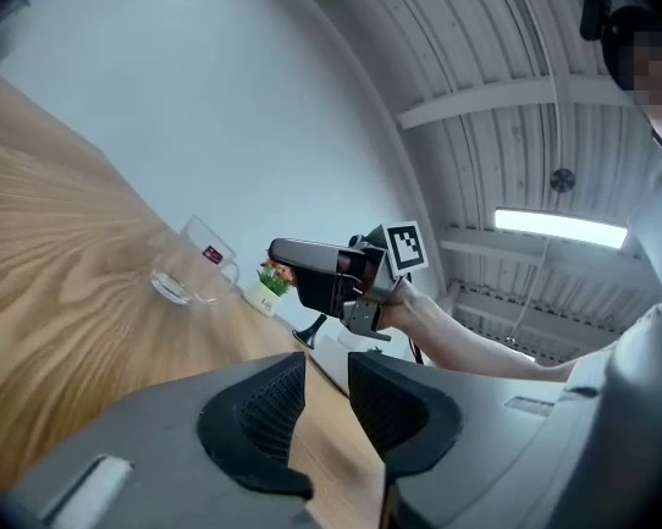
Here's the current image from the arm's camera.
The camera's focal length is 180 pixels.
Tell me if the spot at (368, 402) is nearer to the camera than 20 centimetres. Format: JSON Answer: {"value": true}
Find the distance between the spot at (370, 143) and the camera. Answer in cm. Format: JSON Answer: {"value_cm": 144.7}
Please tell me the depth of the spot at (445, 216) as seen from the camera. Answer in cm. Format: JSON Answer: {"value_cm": 234.6}
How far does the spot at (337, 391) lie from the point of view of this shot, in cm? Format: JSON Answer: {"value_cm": 38.8}
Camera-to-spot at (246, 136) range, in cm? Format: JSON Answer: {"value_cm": 87.8}
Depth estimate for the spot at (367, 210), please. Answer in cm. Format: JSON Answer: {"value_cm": 156.8}
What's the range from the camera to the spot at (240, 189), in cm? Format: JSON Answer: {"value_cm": 94.0}
